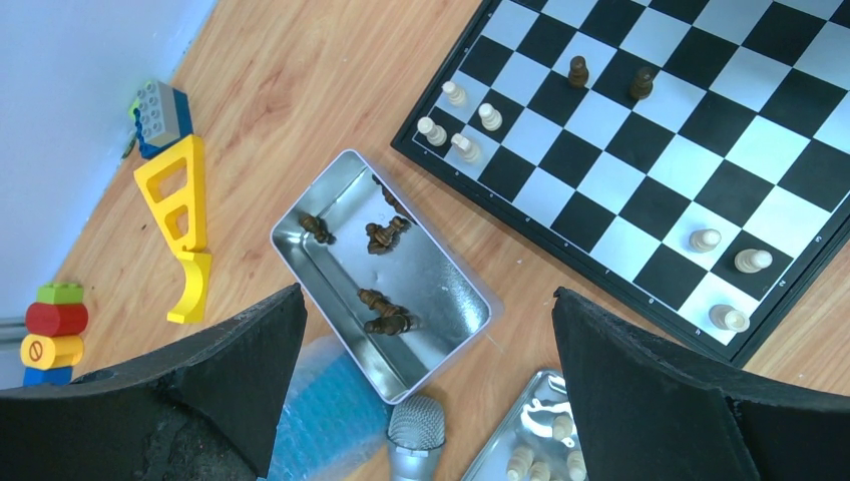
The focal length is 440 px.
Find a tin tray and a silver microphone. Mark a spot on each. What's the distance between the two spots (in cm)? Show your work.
Tin tray: at (331, 292), depth ≈ 41.1 cm
Silver microphone: at (416, 433), depth ≈ 33.6 cm
Offset across the image ≈ 13.1 cm
Depth offset = 41.1 − 33.6 = 7.5 cm
Total distance = √(offset across the image² + depth offset²) = √(13.1² + 7.5²) = 15.1 cm
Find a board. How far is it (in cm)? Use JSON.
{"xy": [641, 190], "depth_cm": 31.5}
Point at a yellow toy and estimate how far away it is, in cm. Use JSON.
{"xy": [184, 219], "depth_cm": 49.0}
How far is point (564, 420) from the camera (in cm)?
32.2
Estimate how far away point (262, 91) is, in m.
0.472
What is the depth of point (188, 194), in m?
0.474
